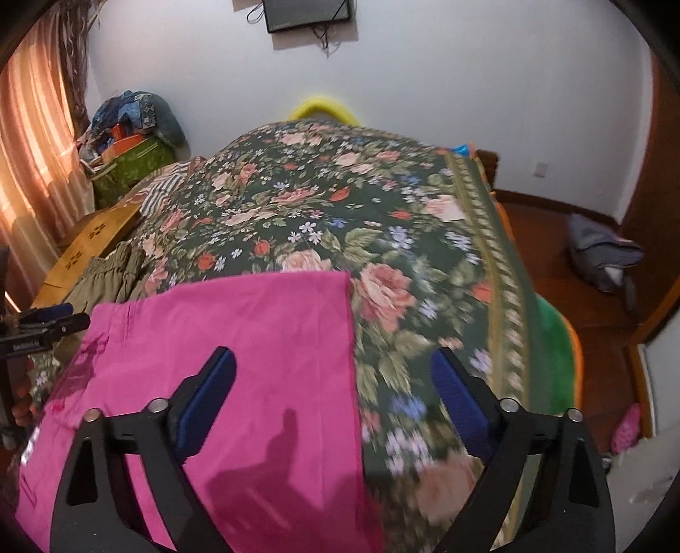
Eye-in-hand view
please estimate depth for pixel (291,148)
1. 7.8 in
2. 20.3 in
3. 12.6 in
2
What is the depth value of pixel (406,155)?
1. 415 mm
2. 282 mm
1
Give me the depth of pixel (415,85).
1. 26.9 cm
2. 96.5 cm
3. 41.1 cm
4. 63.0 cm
2
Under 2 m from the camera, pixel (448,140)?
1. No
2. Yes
2
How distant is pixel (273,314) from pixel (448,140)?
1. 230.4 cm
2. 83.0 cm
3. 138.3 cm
3
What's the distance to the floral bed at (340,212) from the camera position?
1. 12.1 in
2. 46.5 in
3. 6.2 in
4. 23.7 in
1
